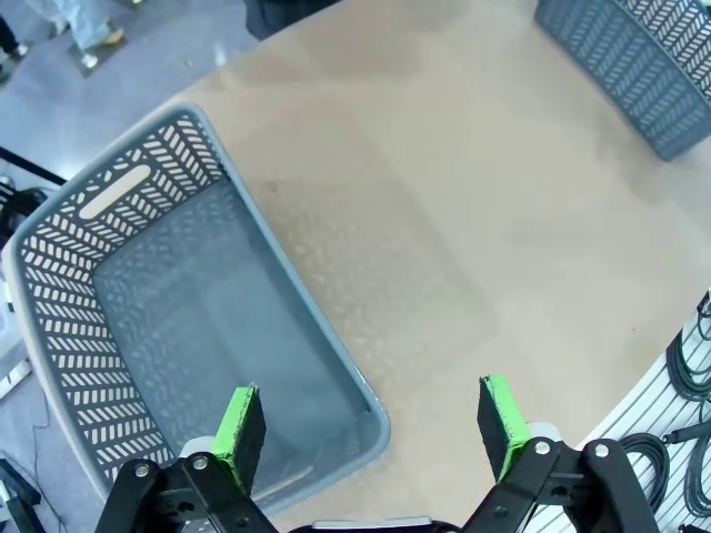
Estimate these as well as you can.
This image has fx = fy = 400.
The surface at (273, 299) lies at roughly 37.9 centimetres from the camera.
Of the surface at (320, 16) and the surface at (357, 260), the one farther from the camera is the surface at (320, 16).
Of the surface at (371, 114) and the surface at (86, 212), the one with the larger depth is the surface at (371, 114).
